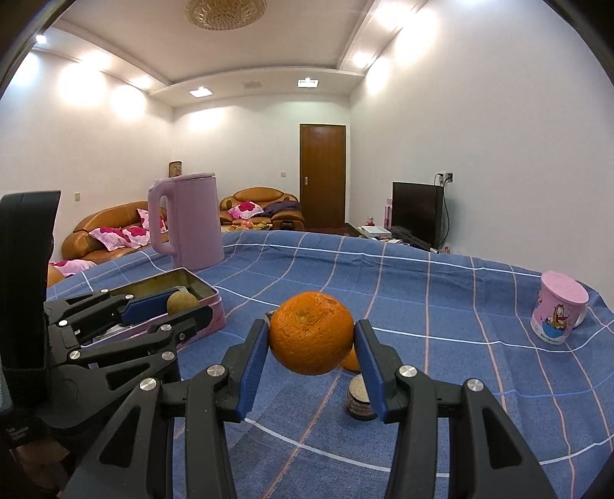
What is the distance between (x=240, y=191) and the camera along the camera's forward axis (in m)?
3.953

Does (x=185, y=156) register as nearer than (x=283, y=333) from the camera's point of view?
No

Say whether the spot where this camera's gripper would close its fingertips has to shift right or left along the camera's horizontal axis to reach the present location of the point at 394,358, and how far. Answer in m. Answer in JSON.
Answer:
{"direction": "right", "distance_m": 0.033}

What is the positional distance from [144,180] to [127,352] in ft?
13.782

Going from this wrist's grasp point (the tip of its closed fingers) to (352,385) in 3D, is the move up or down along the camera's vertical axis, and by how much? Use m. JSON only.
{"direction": "down", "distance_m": 0.063}

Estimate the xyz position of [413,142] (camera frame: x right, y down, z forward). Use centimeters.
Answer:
(98.0, -114.9, 186.3)

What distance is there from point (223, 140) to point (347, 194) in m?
2.657

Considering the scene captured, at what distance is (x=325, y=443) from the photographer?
143 mm

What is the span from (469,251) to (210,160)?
441.4cm

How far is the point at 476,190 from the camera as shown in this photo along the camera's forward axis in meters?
1.152

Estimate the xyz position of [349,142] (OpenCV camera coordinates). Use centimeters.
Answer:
(77.3, -235.7, 410.4)

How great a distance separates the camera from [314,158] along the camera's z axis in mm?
4165

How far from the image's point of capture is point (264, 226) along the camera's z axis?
8.054 feet

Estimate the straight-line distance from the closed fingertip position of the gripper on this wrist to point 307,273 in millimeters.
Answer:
325

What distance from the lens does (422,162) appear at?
1773 millimetres

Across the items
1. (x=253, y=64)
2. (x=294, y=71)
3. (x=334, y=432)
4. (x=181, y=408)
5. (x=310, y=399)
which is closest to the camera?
(x=181, y=408)

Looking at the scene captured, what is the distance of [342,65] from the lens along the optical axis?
8.541 ft

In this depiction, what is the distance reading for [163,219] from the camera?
2965 mm

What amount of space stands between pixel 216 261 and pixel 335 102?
4611mm

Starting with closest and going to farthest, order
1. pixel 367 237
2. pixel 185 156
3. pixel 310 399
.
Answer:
pixel 310 399 < pixel 367 237 < pixel 185 156

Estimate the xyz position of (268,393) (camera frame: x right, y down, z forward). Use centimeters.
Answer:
(-3.8, 11.9, 19.2)

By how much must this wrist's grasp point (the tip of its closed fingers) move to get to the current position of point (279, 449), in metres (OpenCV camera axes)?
(-0.024, 0.104, 0.008)

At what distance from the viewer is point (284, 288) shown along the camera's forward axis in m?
0.406

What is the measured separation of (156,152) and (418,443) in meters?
4.752

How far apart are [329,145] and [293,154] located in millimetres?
707

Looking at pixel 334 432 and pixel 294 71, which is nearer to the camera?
pixel 334 432

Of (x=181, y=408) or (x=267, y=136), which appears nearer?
(x=181, y=408)
